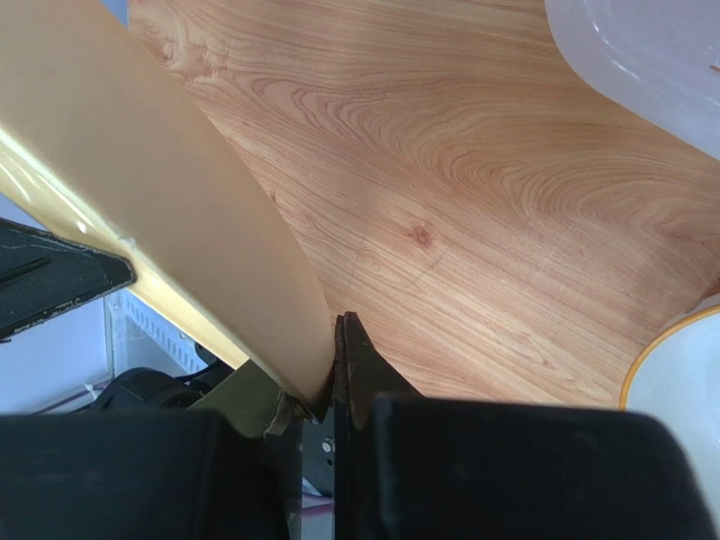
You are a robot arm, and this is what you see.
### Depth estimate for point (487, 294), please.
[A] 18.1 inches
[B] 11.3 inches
B

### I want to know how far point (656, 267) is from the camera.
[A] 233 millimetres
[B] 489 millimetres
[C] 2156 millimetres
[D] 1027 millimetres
A

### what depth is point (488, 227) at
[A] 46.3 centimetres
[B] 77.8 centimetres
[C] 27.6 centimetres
C

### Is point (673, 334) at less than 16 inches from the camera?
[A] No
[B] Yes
B

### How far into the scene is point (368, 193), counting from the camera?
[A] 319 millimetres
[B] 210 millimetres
A

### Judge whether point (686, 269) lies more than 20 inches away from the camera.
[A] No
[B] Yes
A

